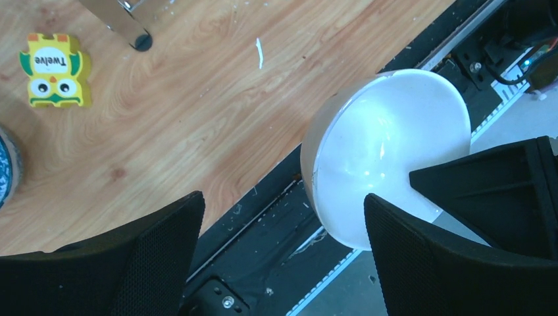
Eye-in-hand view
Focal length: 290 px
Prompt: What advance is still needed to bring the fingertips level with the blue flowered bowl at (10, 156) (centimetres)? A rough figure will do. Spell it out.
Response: seven centimetres

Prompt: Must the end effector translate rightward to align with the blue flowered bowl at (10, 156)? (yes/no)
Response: no

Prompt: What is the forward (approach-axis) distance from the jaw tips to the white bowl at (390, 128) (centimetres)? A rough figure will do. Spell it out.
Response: seven centimetres

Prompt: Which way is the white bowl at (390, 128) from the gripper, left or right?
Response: right

